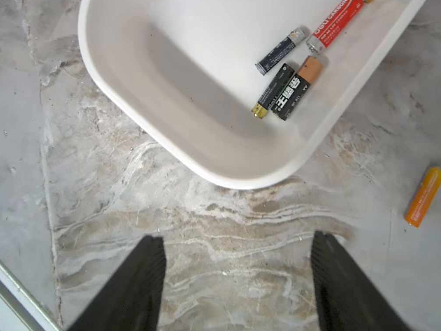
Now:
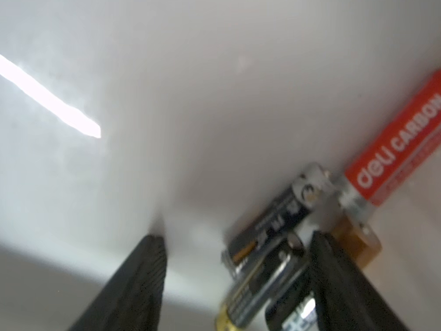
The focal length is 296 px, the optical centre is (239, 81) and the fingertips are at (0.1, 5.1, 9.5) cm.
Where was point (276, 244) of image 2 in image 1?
[282, 64]
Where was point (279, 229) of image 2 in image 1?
[283, 55]
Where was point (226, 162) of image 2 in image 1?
[262, 27]
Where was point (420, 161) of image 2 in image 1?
[342, 27]
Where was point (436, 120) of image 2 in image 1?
[347, 9]
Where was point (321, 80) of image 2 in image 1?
out of view
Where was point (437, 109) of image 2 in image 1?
[347, 4]
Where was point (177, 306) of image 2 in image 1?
[237, 104]
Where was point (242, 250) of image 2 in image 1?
[267, 64]
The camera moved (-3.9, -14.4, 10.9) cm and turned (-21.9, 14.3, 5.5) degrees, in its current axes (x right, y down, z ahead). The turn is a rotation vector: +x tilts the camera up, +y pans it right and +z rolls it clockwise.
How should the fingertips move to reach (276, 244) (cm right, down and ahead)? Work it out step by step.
Match in image 1: (282, 64)
Lens distortion: small
Without the rotation = (282, 64) rotated by (21.9, -14.3, -5.5) degrees = (200, -59)
Disparity in y = -59 − 244 = -303 px
Pixels from centre = -59 − 81 = -140 px
Depth = (focal length × move down − pixels from centre × move ahead) / disparity = (296 × (-14.4) − (-140) × 10.9) / (-303) = (-4262.4 − (-1526)) / (-303) = -2736.4 / (-303) = 9.0 cm
Right of the camera ≈ 1.1 cm
Down from the camera ≈ 4.6 cm
Offset = (right, down, depth) − fingertips = (1.1, 4.6, 9.0) − (0.1, 5.1, 9.5) = (1.0, -0.5, -0.5) cm
Between the fingers? yes
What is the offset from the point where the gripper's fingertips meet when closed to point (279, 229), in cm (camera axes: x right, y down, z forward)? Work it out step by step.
Match in image 1: (283, 55)
Lens distortion: small
Without the rotation = (283, 55) rotated by (21.9, -14.3, -5.5) degrees = (200, -70)
Disparity in y = -70 − 229 = -299 px
Pixels from centre = -70 − 81 = -151 px
Depth = (focal length × move down − pixels from centre × move ahead) / disparity = (296 × (-14.4) − (-151) × 10.9) / (-299) = (-4262.4 − (-1645.9)) / (-299) = -2616.5 / (-299) = 8.8 cm
Right of the camera ≈ 1.2 cm
Down from the camera ≈ 4.1 cm
Offset = (right, down, depth) − fingertips = (1.2, 4.1, 8.8) − (0.1, 5.1, 9.5) = (1.1, -1.0, -0.7) cm
Between the fingers? maybe
